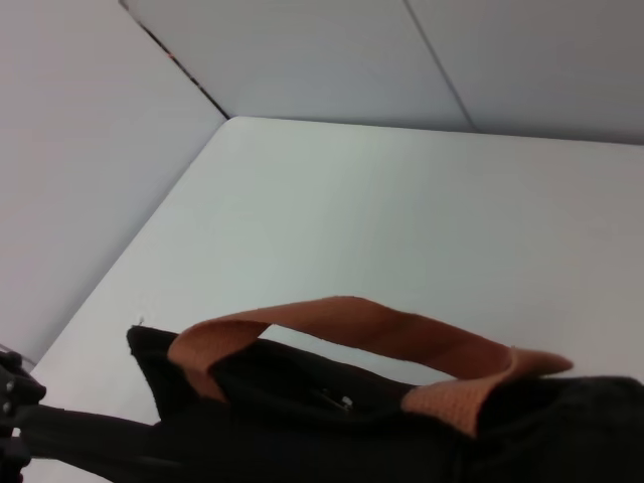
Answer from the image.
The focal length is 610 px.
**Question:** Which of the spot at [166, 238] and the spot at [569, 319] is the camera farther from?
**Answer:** The spot at [166, 238].

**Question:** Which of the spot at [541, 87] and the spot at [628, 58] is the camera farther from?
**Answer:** The spot at [541, 87].

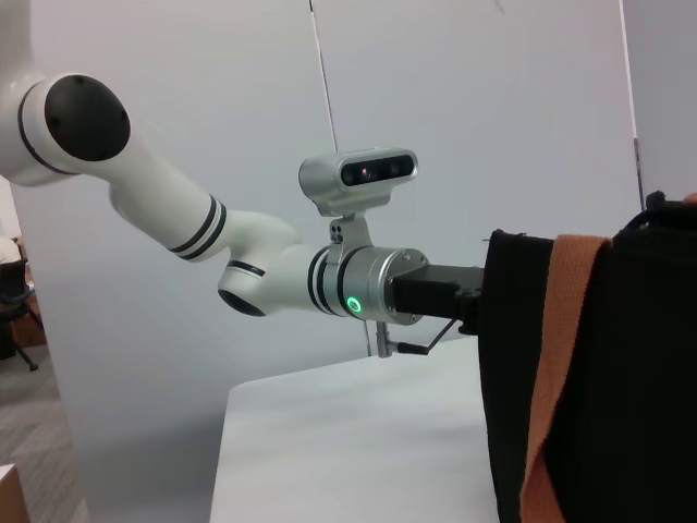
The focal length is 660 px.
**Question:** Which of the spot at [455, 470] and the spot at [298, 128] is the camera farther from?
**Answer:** The spot at [298, 128].

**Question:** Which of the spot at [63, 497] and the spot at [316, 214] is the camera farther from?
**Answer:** The spot at [63, 497].

